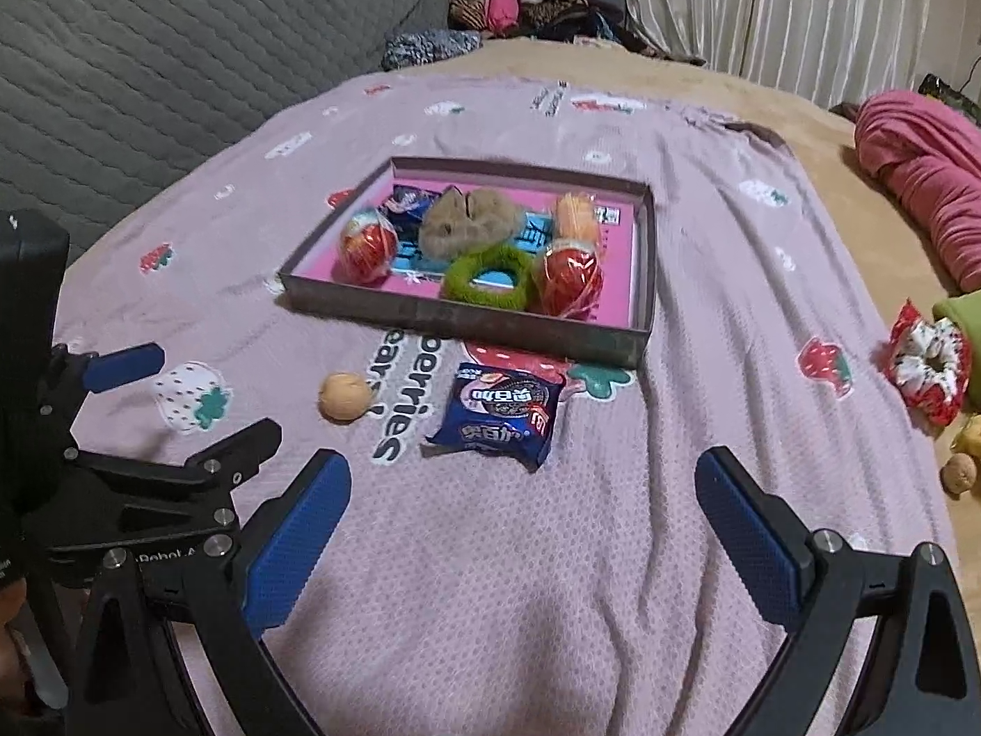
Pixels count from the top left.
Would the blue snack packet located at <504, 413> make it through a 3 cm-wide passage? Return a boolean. False
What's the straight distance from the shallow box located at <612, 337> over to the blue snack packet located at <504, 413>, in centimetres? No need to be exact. 10 cm
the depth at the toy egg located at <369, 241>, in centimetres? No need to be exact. 32 cm
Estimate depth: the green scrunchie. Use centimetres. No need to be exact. 35 cm
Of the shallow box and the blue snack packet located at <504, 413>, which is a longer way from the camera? The shallow box
